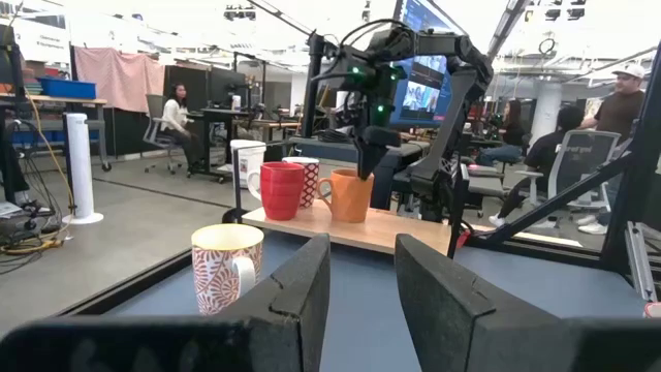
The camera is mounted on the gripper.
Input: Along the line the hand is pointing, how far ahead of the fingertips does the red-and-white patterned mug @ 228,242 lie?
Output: About 24.4 centimeters.
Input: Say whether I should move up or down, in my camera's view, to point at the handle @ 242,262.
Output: Down.
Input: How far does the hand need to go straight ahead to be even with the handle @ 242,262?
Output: About 22.0 centimeters.
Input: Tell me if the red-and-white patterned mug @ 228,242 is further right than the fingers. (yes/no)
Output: No.
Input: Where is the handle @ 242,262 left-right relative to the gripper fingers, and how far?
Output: 11.1 centimeters to the left.
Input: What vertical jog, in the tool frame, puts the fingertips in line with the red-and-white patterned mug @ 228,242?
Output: 13.3 centimeters down.
